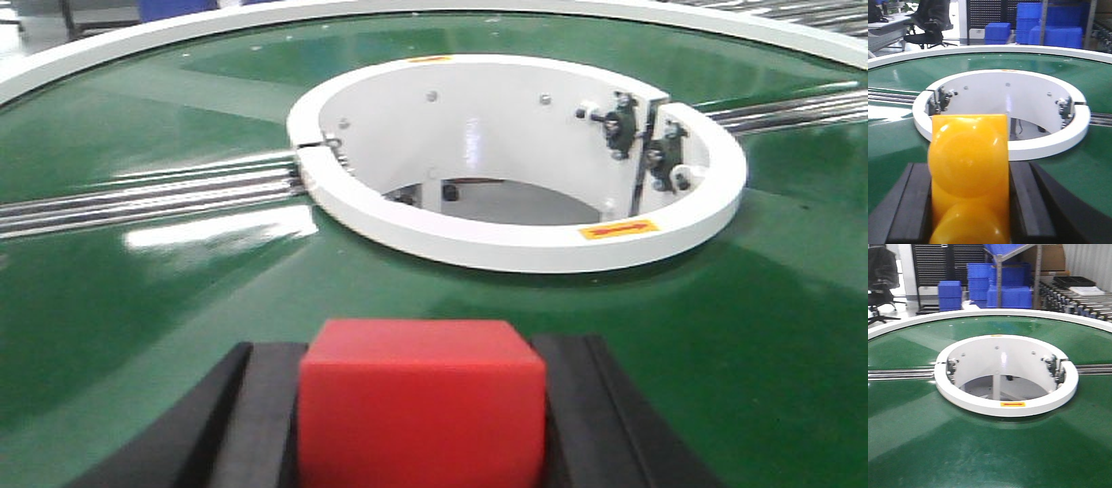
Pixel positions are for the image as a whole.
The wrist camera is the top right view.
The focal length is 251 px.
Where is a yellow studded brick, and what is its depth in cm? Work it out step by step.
Pixel: (968, 152)
Endpoints: (931, 179), (1009, 179)
Apparent size = 1009 − 931 = 78 px
Real size ≈ 3.1 cm
Distance from the camera = focal length × real size ÷ apparent size = 251 × 3.1 ÷ 78 = 10.0 cm
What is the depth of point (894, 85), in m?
1.138
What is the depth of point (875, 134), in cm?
75.7
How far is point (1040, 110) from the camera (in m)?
1.123
